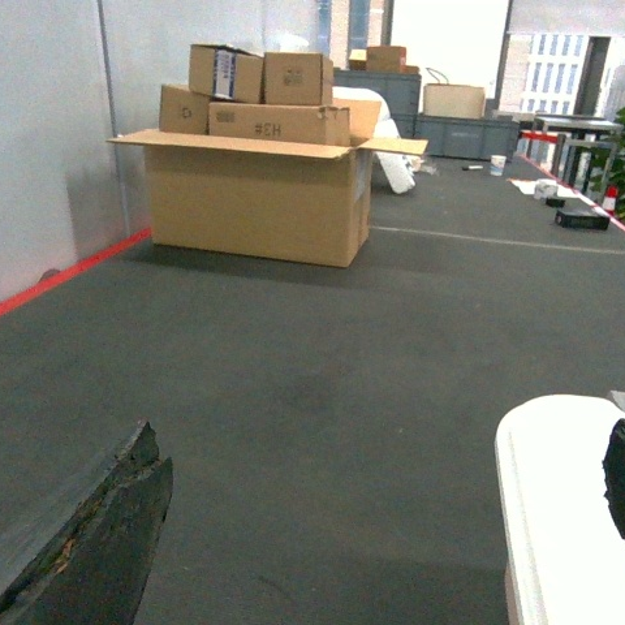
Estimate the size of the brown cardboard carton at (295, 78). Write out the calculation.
True span ≈ 14.2 cm
Edges: (264, 78), (332, 78)
Span in the image = 332 - 264 = 68 px
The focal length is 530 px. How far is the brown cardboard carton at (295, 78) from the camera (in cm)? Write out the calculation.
Distance = focal length × true span / span in the image = 530 × 14.2 / 68 = 110.7 cm
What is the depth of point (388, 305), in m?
0.97
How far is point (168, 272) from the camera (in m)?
1.06
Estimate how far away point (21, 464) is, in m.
0.54
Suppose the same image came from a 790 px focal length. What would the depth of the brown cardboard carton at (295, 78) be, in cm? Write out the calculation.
Distance = focal length × true span / span in the image = 790 × 14.2 / 68 = 165.0 cm
